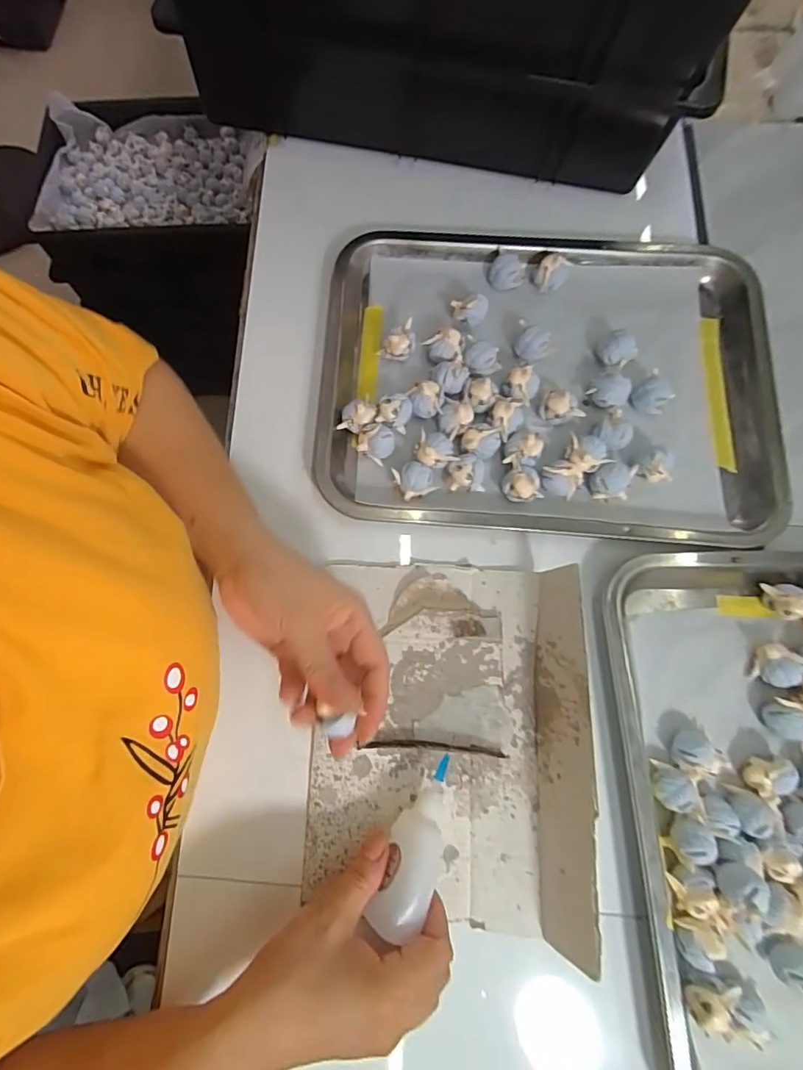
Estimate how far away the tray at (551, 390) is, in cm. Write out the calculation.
Endpoints: (321, 363), (778, 402)
Real span ~ 37.0 cm
Span in the image = sqrt((778 - 321)**2 + (402 - 363)**2) = 459 px
Focal length ~ 480 px
Distance from the camera = focal length * real span / span in the image = 480 * 37.0 / 459 = 38.7 cm
